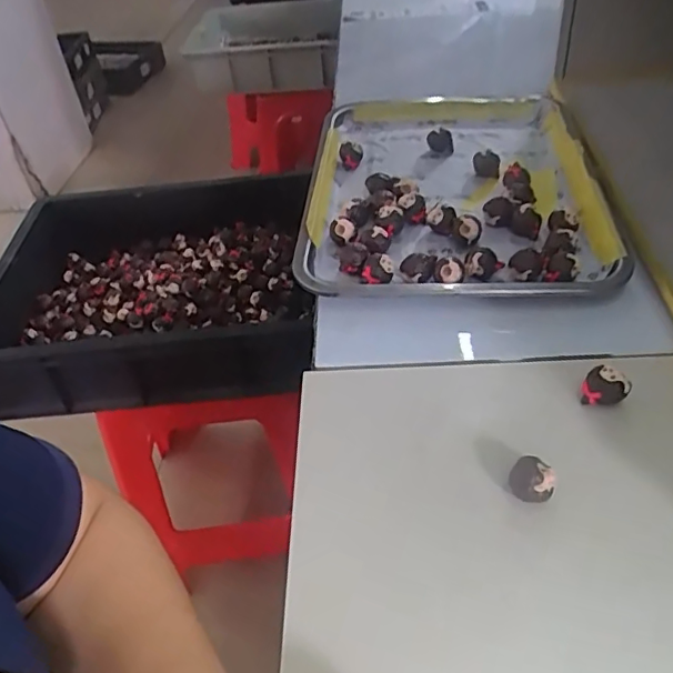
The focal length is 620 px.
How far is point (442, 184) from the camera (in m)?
0.592
